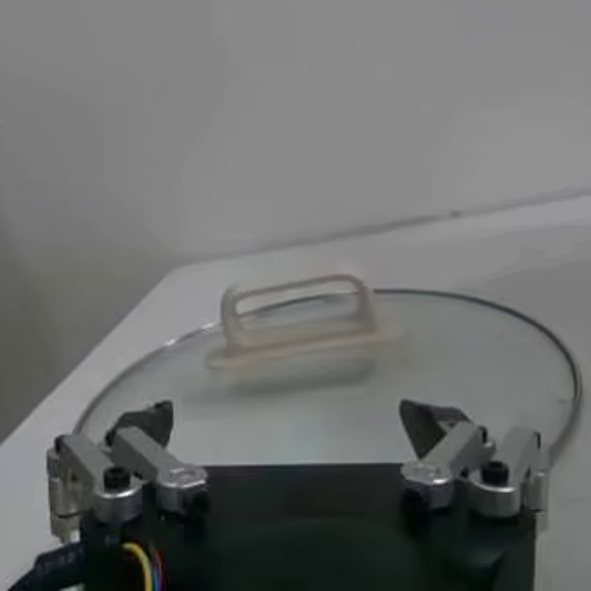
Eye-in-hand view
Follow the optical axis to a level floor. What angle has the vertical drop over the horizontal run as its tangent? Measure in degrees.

18

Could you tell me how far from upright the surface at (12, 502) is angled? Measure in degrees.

90

